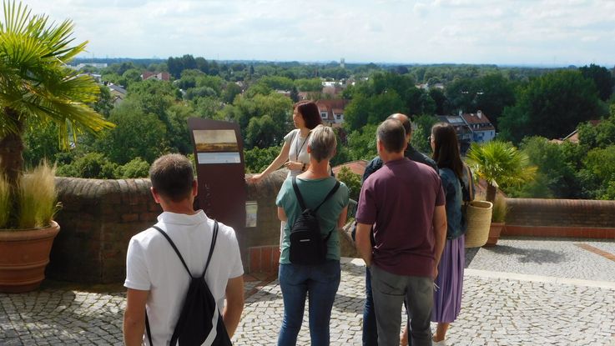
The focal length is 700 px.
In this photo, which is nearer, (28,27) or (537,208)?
(28,27)

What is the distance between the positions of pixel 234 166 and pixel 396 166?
2.84 meters

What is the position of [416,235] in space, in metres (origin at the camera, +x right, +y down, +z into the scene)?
(0.62, 0.35, 3.99)

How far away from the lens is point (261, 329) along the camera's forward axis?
218 inches

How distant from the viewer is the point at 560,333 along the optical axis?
5.64 metres

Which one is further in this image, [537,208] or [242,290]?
[537,208]

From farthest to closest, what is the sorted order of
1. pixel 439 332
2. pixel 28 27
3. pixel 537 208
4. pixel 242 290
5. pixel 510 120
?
1. pixel 510 120
2. pixel 537 208
3. pixel 28 27
4. pixel 439 332
5. pixel 242 290

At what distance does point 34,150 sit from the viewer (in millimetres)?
50312

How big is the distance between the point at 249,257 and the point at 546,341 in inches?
120

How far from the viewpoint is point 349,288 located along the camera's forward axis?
668cm

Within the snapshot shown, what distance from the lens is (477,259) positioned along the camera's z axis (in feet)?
35.5

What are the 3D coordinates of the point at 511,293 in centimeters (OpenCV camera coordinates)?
(196, 116, 674)

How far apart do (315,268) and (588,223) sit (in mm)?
11220

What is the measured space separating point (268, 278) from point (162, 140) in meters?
62.1

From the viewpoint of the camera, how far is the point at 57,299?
6.14 m

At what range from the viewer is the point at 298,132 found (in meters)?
5.93

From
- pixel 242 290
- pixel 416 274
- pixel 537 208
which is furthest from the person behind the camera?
pixel 537 208

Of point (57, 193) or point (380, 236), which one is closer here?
point (380, 236)

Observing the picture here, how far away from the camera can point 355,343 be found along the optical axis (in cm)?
528

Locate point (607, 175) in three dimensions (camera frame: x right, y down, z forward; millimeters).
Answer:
(19622, 164, 46000)

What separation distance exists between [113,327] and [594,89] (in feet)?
257

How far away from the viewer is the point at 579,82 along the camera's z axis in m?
73.0

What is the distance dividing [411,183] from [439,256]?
0.59 meters
